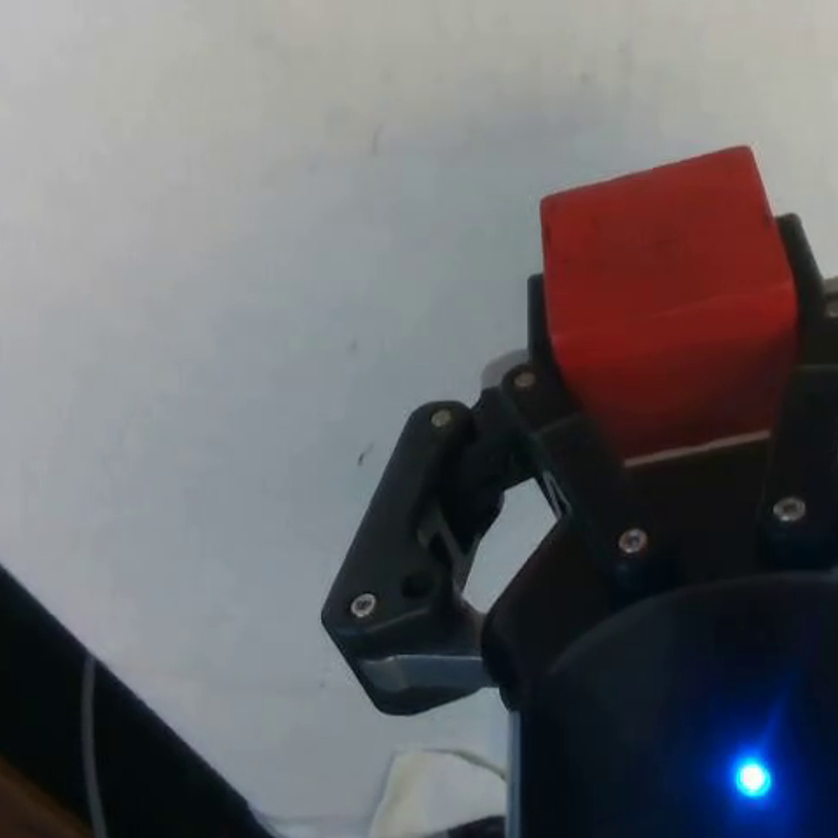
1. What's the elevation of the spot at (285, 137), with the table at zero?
0.0 cm.
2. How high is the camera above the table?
36.1 cm.
